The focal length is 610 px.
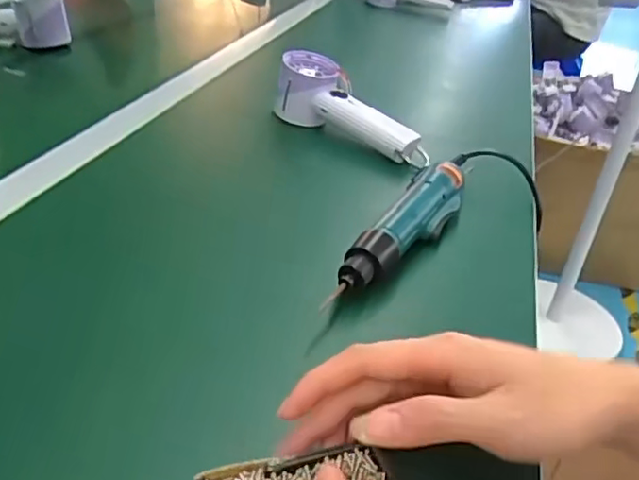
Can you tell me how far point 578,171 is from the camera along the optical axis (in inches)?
65.12

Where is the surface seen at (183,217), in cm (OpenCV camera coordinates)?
(-14.4, -2.4, 64.7)

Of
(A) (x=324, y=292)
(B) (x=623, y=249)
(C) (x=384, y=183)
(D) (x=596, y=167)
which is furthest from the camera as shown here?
(B) (x=623, y=249)

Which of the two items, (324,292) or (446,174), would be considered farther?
(324,292)

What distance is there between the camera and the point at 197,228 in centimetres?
65.6

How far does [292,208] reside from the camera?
25.34 inches

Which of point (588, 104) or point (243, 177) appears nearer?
point (243, 177)

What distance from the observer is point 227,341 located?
71.1cm

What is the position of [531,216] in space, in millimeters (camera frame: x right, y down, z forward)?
(204, -22, 591)

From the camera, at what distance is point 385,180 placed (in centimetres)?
61.6

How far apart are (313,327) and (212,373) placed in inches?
5.14

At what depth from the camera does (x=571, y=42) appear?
7.634ft

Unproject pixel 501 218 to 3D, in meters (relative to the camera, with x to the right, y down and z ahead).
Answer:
(0.176, -0.021, 0.595)

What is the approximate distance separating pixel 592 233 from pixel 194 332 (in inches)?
50.53

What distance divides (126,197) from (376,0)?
86.4 cm

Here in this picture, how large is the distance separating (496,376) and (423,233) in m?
0.22

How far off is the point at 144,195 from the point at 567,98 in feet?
5.17

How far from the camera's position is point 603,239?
1.82m

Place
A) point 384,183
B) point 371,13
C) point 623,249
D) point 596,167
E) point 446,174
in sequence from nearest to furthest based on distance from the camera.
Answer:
point 446,174 < point 384,183 < point 371,13 < point 596,167 < point 623,249

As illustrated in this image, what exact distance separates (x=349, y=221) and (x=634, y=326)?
1.42 metres

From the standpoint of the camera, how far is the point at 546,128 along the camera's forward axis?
5.851ft

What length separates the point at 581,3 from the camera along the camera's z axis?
7.419 feet
